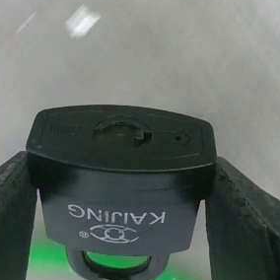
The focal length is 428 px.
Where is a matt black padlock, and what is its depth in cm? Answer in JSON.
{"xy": [124, 171], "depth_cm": 11.8}
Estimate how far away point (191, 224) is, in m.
0.13
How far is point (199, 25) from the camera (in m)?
0.18
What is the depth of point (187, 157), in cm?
12.3
